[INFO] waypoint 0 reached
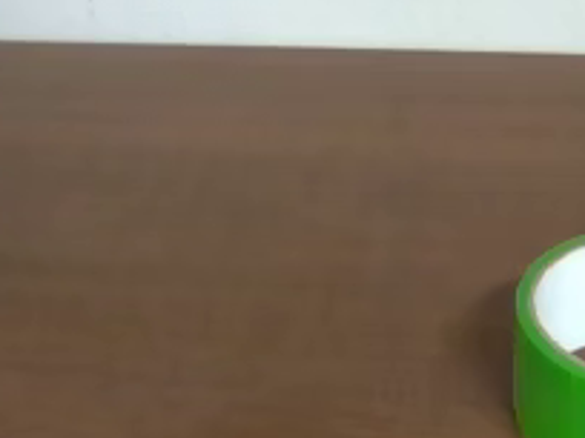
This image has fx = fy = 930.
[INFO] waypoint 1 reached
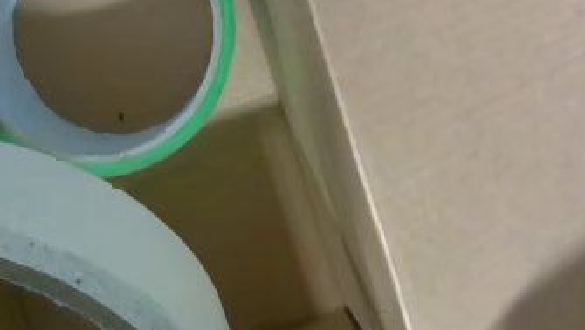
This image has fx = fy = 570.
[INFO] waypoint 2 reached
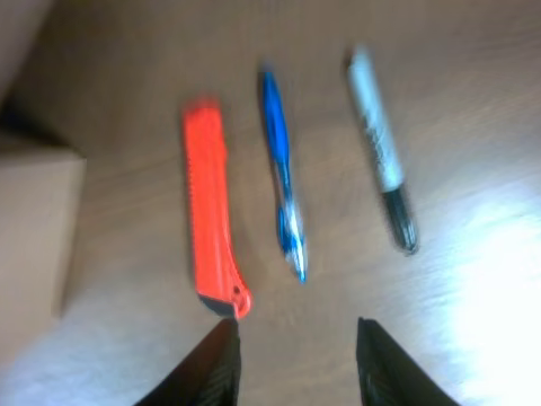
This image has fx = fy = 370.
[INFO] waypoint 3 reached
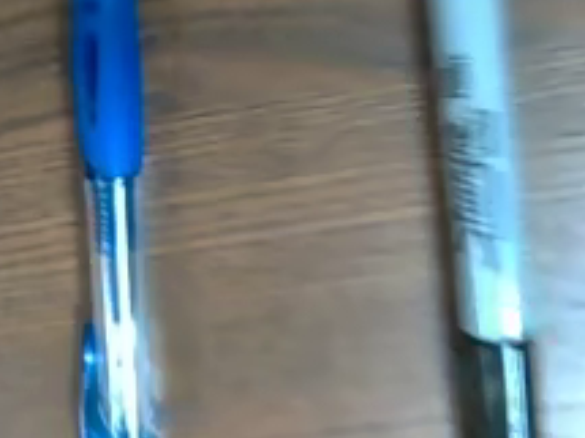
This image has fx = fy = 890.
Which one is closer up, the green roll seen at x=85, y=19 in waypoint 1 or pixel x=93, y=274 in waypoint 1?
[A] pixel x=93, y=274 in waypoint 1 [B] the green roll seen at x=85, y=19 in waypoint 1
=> A
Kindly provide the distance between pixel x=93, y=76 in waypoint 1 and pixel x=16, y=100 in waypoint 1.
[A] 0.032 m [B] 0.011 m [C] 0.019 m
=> A
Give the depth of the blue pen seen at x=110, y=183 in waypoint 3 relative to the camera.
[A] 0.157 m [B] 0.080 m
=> A
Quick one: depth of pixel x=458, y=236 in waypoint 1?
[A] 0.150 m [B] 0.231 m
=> A
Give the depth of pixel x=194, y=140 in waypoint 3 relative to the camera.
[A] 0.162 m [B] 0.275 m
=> A
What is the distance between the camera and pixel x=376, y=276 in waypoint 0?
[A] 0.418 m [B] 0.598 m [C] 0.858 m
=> A
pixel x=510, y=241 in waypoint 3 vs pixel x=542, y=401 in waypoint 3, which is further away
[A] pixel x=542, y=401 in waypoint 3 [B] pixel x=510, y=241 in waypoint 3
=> A
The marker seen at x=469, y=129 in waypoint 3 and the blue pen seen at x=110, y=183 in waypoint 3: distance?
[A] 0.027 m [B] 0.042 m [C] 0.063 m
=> C
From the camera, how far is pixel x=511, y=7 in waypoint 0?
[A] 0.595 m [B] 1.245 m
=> A
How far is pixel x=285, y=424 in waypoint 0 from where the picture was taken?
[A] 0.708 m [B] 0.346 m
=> B
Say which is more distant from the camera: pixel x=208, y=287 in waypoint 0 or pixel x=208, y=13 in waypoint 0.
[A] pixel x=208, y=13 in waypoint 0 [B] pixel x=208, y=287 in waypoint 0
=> A
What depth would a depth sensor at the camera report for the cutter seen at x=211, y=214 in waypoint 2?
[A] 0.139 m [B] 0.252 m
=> B
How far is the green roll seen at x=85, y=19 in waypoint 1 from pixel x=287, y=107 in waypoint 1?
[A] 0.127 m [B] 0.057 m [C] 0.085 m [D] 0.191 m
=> C
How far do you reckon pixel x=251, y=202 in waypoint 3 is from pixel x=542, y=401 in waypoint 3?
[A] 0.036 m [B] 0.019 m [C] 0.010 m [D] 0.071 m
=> D
